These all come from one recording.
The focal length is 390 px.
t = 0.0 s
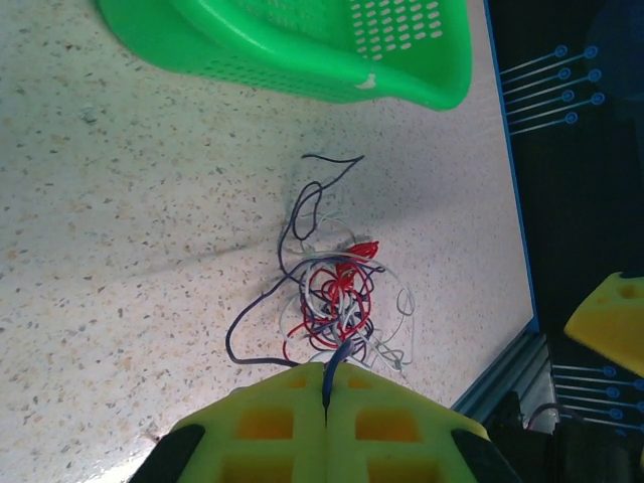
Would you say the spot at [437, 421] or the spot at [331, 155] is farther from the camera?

The spot at [331, 155] is further.

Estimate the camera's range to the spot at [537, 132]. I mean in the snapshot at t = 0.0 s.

I'd estimate 26.4 in.

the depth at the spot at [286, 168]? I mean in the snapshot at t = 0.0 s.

The camera is 10.8 in from the spot at [286, 168].

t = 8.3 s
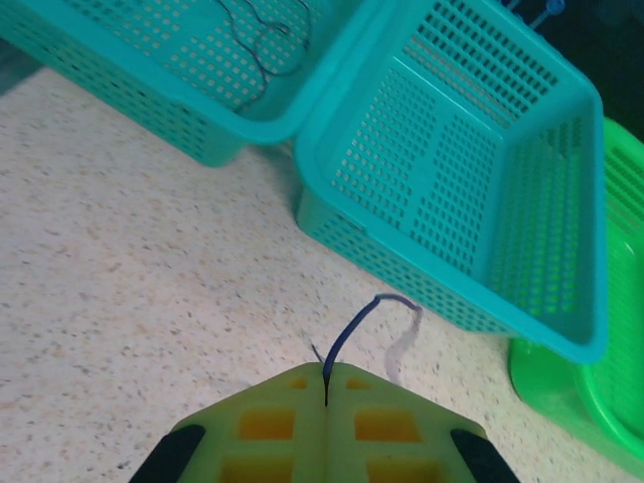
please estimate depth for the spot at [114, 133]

That's 11.5 in.

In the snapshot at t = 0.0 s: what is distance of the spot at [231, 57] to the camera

Roughly 6.9 in from the viewpoint.

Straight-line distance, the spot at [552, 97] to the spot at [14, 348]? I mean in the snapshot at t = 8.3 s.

I get 21.7 in.

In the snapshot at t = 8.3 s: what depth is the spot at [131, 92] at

Close to 10.0 in.

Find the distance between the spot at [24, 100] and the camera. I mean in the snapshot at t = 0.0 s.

Maybe 6.5 in.

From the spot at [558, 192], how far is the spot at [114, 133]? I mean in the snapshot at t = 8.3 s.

15.8 in or so.

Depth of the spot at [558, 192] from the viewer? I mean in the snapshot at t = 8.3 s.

It's roughly 15.1 in from the lens.

